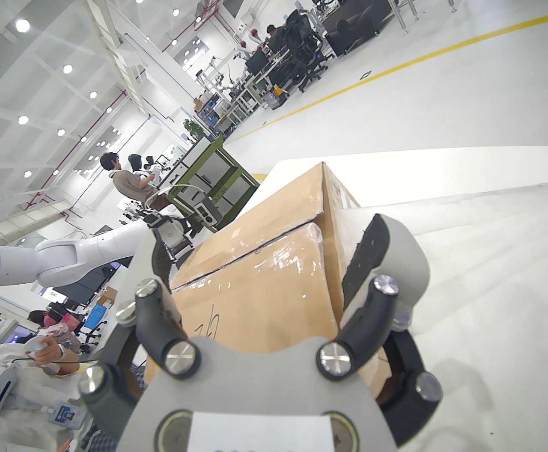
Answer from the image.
The difference in camera distance, the surface at <460, 55> minus the surface at <406, 420>, is 53 in.
The picture puts the surface at <72, 152> at a depth of 197 in.
Of the surface at <482, 314> and the surface at <393, 388>, nearest the camera position is the surface at <393, 388>.
The difference in camera distance, the surface at <66, 217> minus the surface at <192, 375>, is 187 in.
The surface at <72, 152> and the surface at <393, 388> are 288 in apart.
The segment joining the surface at <460, 55> and the surface at <192, 375> has a length of 95 in.
